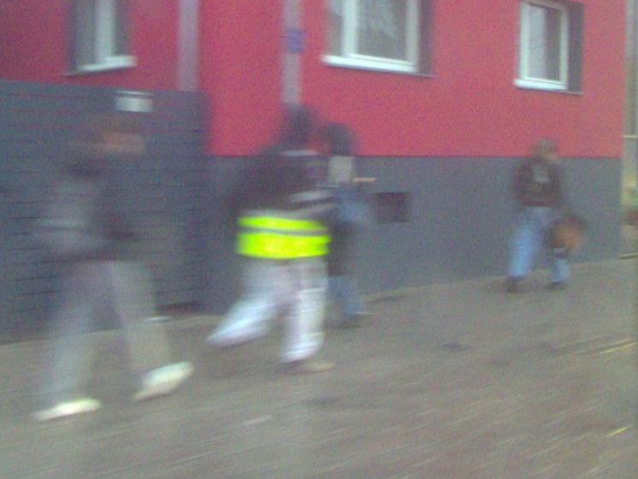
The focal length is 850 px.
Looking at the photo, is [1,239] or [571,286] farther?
[571,286]

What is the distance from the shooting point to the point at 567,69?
1227 centimetres

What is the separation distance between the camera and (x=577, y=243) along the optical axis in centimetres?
990

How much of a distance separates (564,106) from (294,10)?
18.2 ft

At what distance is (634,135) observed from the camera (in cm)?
1408

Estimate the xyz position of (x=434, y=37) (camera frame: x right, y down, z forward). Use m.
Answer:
(1.26, -2.15, 9.50)

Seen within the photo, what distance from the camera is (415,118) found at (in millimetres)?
9310

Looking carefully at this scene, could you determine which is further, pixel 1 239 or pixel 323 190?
pixel 1 239

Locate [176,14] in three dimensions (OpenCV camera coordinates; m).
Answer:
(-1.31, -2.01, 7.64)

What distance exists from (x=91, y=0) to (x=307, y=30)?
10.1 feet

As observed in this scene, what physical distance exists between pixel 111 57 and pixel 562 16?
262 inches

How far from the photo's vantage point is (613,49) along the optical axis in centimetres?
1267

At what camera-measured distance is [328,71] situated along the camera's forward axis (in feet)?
27.0

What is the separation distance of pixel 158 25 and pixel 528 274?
4.80m

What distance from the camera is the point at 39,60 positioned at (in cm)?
994

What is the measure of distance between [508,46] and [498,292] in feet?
10.2

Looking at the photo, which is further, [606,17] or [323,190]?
[606,17]

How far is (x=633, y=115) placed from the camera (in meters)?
14.2

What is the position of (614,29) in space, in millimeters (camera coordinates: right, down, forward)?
(4185, -2921, 12672)

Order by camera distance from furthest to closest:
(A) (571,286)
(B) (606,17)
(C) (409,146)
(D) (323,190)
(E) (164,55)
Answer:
(B) (606,17) > (A) (571,286) > (C) (409,146) > (E) (164,55) > (D) (323,190)

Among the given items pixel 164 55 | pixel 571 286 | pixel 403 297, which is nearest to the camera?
pixel 164 55

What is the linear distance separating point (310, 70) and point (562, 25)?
5704mm

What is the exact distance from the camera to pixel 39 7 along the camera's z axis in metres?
9.87
